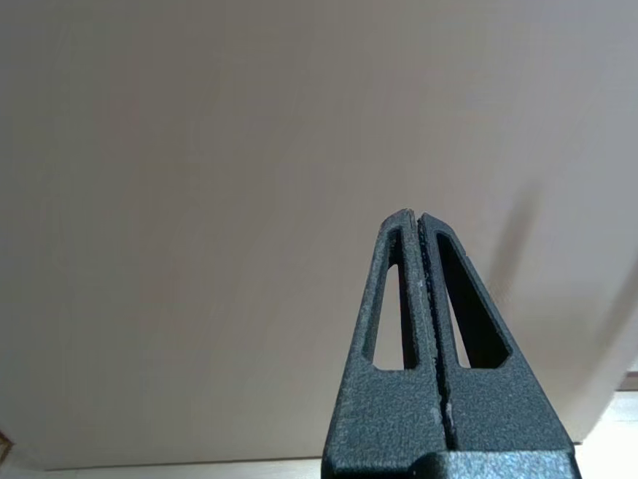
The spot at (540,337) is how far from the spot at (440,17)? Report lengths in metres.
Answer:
About 0.447 metres.
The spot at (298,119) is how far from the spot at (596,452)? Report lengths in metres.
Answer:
About 0.779 metres.
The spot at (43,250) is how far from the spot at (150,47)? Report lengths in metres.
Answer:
About 0.279 metres.
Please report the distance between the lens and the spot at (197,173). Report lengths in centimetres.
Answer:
It's 47.7 centimetres away.
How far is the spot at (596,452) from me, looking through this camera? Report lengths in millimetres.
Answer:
Maybe 777 millimetres.
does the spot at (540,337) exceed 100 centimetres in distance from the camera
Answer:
nope
